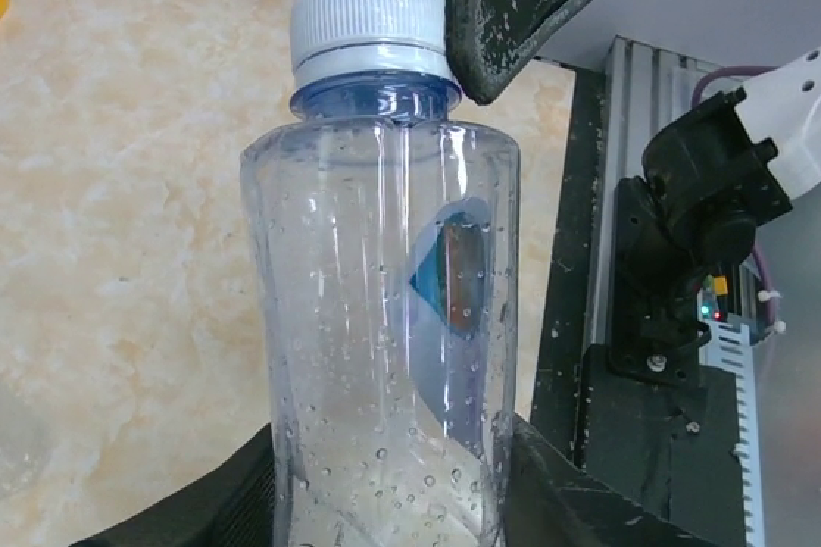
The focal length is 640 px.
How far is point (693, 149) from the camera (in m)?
0.397
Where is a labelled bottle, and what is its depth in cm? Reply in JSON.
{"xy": [378, 181], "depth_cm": 10.4}
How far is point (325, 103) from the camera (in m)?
0.113
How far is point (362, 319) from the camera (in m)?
0.105
